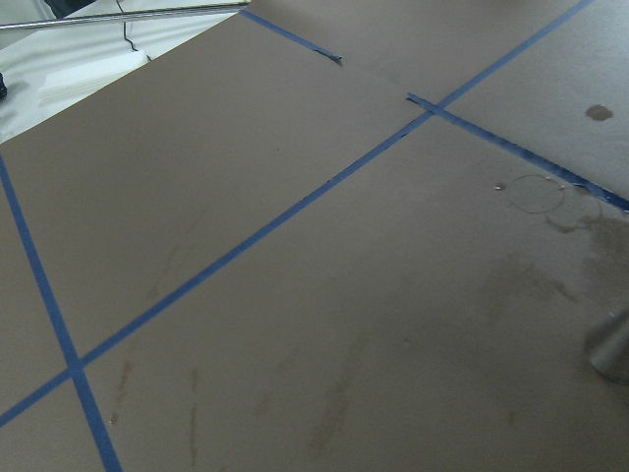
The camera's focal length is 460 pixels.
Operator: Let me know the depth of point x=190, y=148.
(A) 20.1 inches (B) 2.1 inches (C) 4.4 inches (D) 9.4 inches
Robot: (A) 20.1 inches
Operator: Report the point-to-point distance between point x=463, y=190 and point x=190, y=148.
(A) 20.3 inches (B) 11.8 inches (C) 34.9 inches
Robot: (B) 11.8 inches
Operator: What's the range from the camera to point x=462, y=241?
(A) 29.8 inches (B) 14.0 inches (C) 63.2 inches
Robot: (B) 14.0 inches
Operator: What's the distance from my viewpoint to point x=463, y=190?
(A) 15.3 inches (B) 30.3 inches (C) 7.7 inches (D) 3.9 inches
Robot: (A) 15.3 inches
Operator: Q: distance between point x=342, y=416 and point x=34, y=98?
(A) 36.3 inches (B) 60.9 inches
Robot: (A) 36.3 inches
